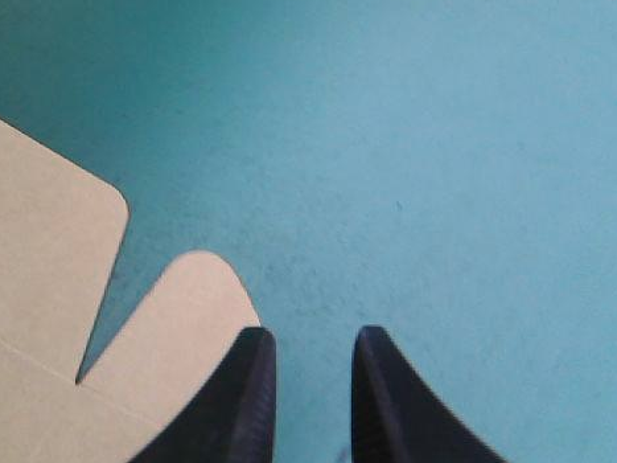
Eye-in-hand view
what is distance of pixel (402, 128) to the camera
Report lengths in cm. Roughly is fine. Reply in plain English.
Looking through the camera, pixel (402, 128) is about 40 cm away.
Guess how far pixel (142, 416) is from the lens. Report lengths in cm. Roughly is fine. Reply in plain English.
From the lens, pixel (142, 416) is about 34 cm away.
Say the depth of pixel (69, 183). Report lengths in cm. Roughly is fine. Reply in plain English.
From the look of it, pixel (69, 183) is 36 cm from the camera.
Depth reading at pixel (506, 126)? Report lengths in cm. Roughly is fine. Reply in plain English.
Measured from the camera, pixel (506, 126) is 41 cm away.
